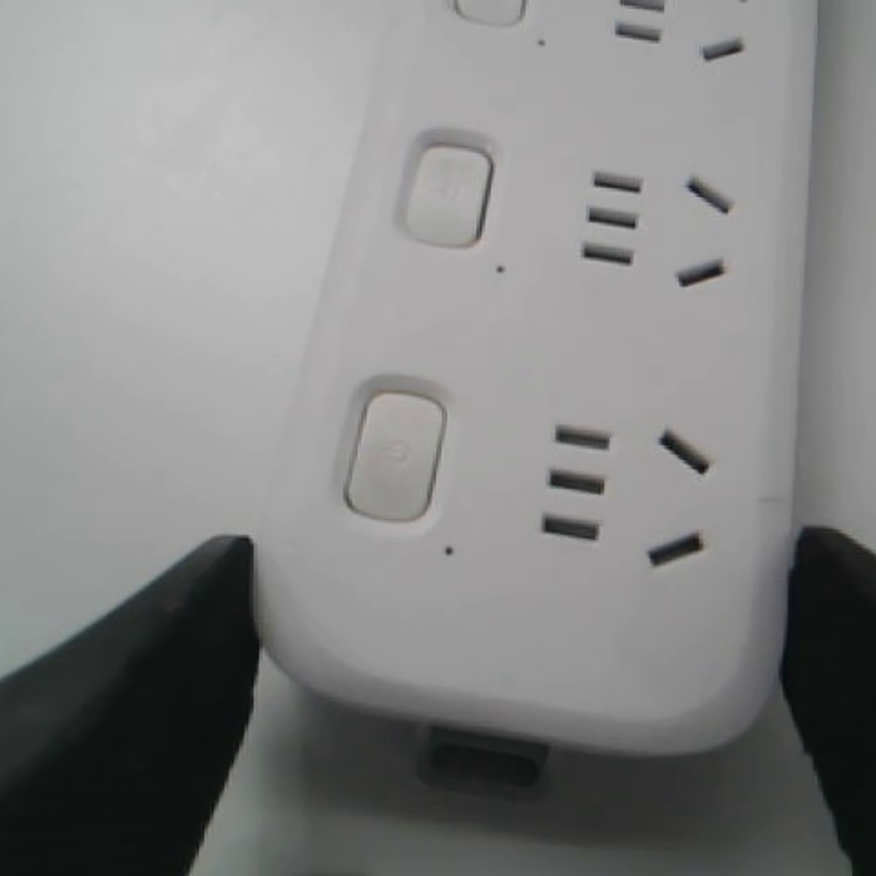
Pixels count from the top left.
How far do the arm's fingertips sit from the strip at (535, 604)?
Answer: 10 mm
